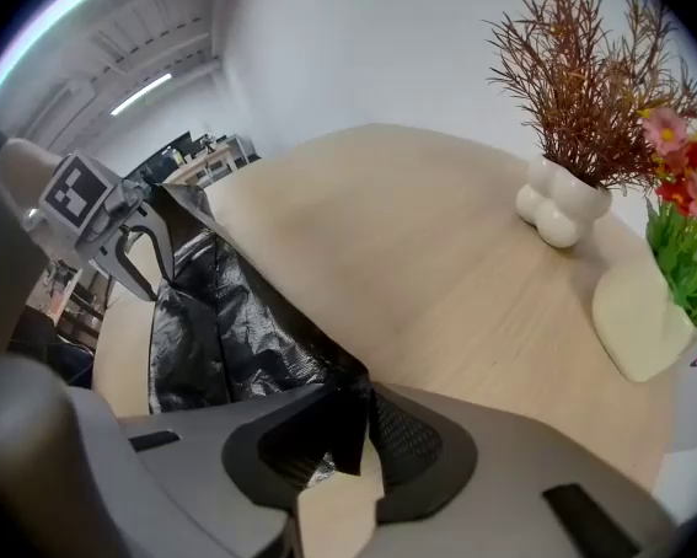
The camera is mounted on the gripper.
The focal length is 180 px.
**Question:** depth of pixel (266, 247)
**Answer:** That's 0.212 meters.

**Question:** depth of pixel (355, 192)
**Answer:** That's 0.257 meters.

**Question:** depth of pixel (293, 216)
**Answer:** That's 0.244 meters.

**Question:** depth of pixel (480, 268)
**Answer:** That's 0.142 meters.

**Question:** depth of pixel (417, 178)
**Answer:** That's 0.262 meters.

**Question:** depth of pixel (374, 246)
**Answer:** That's 0.179 meters.

